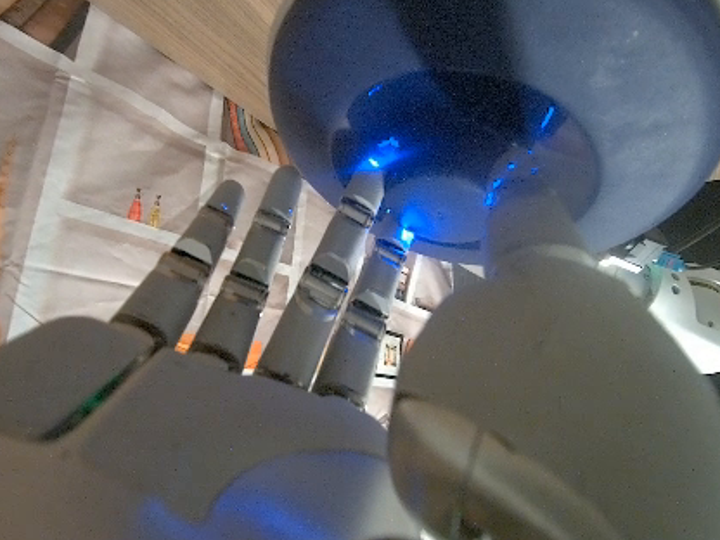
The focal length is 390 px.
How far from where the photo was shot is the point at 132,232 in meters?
0.457

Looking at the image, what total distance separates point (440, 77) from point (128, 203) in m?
0.467

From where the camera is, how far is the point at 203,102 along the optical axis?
562 mm

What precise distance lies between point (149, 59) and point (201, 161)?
5.23 inches

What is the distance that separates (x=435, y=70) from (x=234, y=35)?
46.0 cm

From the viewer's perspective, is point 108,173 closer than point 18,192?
No

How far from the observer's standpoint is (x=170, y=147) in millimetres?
509

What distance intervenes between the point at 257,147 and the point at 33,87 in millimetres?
295

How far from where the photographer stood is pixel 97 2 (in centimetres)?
43.7

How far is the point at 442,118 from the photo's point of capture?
11.9cm

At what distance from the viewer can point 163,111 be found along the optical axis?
19.96 inches

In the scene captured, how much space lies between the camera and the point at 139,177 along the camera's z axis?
0.471 m

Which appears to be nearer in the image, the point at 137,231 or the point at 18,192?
the point at 18,192

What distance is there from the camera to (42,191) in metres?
0.387

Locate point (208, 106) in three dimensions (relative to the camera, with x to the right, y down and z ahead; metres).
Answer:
(-0.229, -0.226, 0.568)

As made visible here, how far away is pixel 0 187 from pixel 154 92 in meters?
0.217

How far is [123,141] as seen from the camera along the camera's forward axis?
1.510 ft

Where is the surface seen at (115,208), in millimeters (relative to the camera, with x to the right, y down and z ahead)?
(-297, -69, 444)

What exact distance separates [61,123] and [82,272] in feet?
0.509

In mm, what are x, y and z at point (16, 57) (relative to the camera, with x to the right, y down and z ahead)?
(-361, -206, 379)
